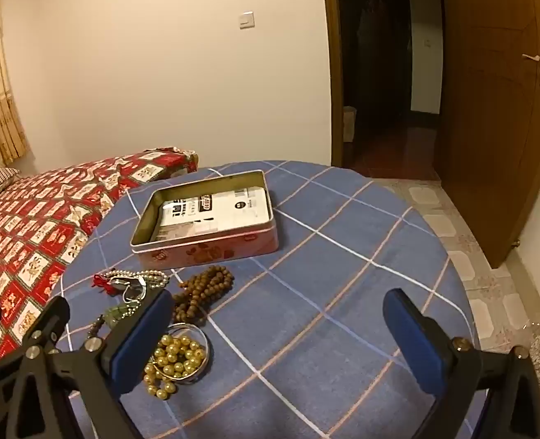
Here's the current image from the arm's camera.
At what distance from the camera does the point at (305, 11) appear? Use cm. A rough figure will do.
The depth is 99 cm.
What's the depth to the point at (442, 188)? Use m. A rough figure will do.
It's roughly 1.41 m from the lens.
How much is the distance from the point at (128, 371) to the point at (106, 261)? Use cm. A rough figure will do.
Somewhere around 35 cm.
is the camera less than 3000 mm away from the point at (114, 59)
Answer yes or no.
Yes
